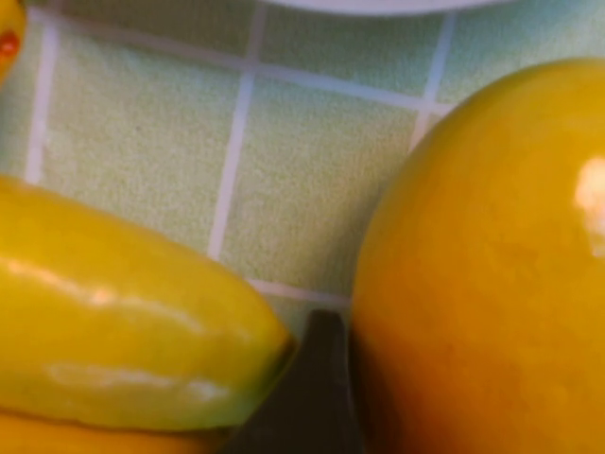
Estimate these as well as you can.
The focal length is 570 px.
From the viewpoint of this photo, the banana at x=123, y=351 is 9.4 cm away.
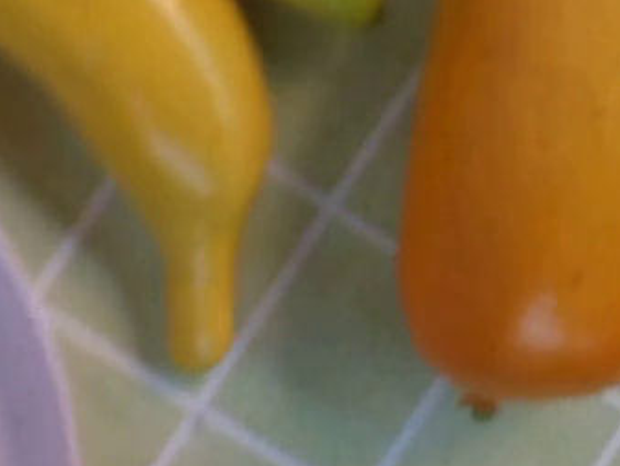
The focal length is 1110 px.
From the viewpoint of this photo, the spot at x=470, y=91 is 17.6 cm away.
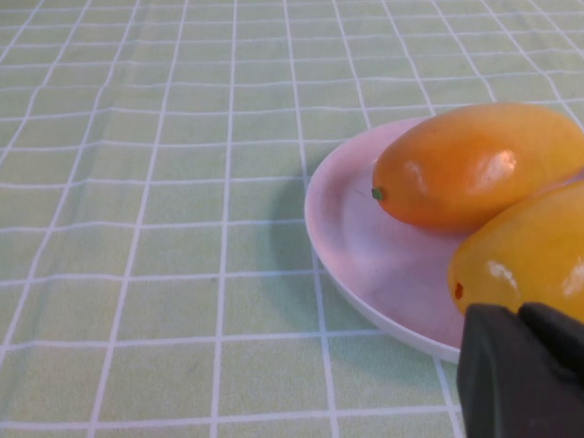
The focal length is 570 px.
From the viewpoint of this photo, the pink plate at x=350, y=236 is 29.9 cm away.
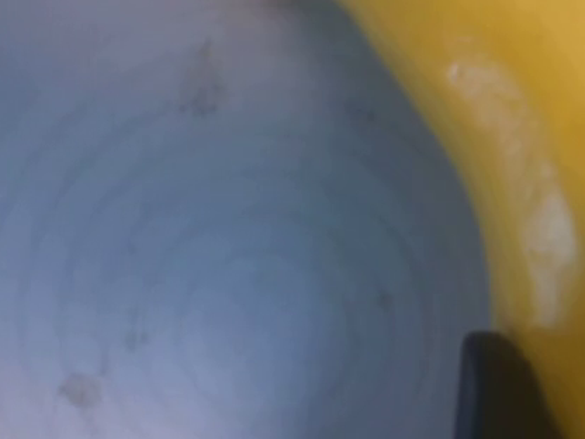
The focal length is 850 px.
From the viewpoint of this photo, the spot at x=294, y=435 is 16.0 cm away.
